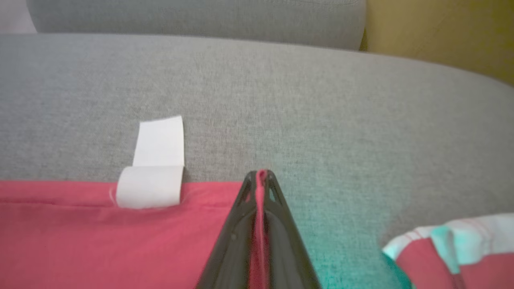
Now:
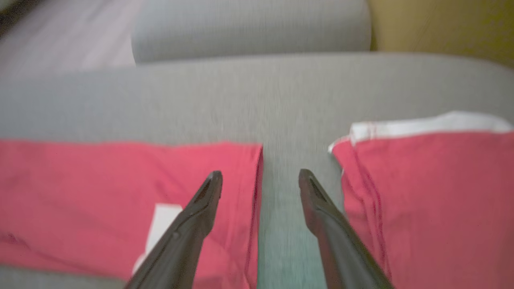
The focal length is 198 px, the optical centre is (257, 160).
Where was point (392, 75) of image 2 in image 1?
[427, 95]
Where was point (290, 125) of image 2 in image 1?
[306, 189]
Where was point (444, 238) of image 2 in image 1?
out of view
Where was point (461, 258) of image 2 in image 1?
out of view
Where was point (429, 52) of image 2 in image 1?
[434, 59]
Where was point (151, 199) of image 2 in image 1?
out of view
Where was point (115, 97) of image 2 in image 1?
out of view
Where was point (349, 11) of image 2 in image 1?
out of view
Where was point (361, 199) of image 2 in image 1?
out of view
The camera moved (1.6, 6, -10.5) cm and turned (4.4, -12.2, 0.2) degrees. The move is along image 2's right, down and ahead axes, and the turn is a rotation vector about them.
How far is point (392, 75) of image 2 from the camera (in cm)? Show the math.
In image 1: (427, 95)
Lens distortion: too large to triangulate
Depth by eye ≈ 24.6 cm
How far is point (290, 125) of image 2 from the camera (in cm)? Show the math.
In image 1: (306, 189)
Lens distortion: small
With the camera's turn undone = (306, 189) rotated by (-4.4, 12.2, -0.2) degrees = (355, 208)
Shift in y = 208 − 125 = 83 px
Pixels from centre = 208 − 160 = 48 px
Depth = (focal length × move down − pixels from centre × move ahead) / shift = (198 × 6 − 48 × (-10.5)) / 83 = (1188 − (-504)) / 83 = 1692 / 83 = 20.4 cm
